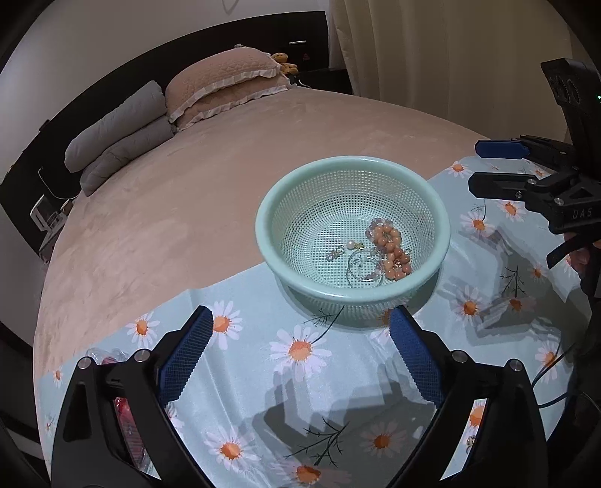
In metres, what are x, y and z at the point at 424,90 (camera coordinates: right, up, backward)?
(0.691, 0.856, -0.936)

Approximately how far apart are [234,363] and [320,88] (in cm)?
165.8

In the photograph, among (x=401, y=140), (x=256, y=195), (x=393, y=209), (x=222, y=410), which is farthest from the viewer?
(x=401, y=140)

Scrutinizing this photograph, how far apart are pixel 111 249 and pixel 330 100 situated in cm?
87.9

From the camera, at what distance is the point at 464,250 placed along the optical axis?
25.4cm

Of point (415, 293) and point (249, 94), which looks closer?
point (415, 293)

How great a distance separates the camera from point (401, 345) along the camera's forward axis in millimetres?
101

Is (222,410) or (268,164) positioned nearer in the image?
(222,410)

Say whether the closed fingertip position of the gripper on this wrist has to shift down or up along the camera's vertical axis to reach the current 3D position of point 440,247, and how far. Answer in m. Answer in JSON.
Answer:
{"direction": "up", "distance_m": 0.032}

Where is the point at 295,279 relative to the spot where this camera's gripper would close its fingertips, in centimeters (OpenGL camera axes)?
(-0.4, 0.5, -6.2)

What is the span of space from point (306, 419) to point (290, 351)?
0.07 meters

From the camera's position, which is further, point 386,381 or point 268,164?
point 268,164

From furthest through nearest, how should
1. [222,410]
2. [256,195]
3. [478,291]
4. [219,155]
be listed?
[219,155] > [256,195] > [478,291] > [222,410]

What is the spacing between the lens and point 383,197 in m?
0.31

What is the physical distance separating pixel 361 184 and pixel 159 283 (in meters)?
0.34

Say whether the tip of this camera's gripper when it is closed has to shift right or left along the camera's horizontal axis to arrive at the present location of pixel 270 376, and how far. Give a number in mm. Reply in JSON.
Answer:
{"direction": "left", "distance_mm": 29}

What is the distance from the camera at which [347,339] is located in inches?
8.64

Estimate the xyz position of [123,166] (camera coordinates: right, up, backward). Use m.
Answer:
(-0.904, 0.402, -0.884)

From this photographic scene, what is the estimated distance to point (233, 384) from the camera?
0.20 m

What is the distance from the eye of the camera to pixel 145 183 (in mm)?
602

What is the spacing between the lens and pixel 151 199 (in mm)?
504

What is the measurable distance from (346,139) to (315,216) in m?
0.28

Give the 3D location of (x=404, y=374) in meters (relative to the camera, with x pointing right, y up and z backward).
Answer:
(0.103, -0.128, -0.185)

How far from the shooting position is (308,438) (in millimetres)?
158

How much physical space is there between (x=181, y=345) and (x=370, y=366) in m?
0.18

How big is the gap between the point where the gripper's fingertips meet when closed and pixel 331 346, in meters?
0.12

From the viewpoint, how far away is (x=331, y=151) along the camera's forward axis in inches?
18.55
